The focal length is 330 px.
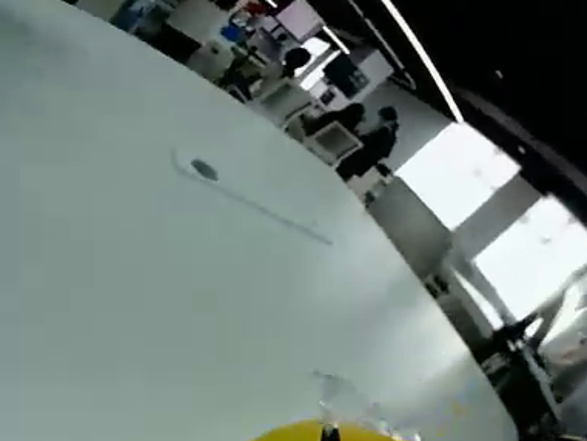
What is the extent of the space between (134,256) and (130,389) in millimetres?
98

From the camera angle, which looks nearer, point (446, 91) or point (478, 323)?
point (478, 323)

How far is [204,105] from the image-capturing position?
24.51 inches

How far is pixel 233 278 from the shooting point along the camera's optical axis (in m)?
0.272

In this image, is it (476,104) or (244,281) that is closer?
(244,281)

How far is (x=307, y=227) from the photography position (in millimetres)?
506

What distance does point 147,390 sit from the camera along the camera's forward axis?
0.139 meters

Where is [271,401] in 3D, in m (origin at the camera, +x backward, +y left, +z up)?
(-0.190, 0.017, -0.117)

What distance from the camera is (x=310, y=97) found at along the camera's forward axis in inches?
99.34

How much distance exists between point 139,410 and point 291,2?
10.932 feet

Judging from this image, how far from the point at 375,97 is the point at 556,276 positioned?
15.457 feet

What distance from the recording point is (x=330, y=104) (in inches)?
150.00

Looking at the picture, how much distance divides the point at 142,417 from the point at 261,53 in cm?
332.8

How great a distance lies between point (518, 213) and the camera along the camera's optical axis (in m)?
4.059

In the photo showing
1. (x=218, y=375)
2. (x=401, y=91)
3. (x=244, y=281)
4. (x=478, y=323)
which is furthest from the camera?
(x=401, y=91)

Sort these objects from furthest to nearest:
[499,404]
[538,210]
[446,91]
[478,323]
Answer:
[446,91]
[538,210]
[478,323]
[499,404]

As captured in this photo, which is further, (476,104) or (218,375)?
(476,104)

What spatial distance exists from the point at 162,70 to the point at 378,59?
5.914m

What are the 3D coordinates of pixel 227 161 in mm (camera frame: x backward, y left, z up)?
(-475, 99, 89)

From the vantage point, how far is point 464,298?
1.899m

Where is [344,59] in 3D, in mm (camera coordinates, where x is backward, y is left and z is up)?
(-3283, -502, 1802)

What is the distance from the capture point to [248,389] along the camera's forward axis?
186 millimetres

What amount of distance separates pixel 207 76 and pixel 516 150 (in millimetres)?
4578
